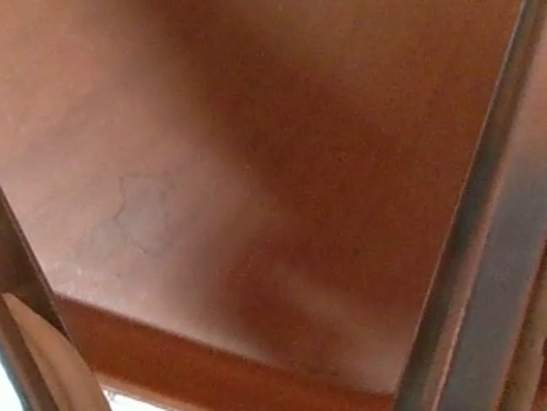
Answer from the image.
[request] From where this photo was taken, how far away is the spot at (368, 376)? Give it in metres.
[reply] Close to 0.127 m.
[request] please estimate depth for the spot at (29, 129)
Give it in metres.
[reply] Approximately 0.119 m.
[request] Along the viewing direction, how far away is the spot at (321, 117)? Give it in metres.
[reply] Depth: 0.119 m.
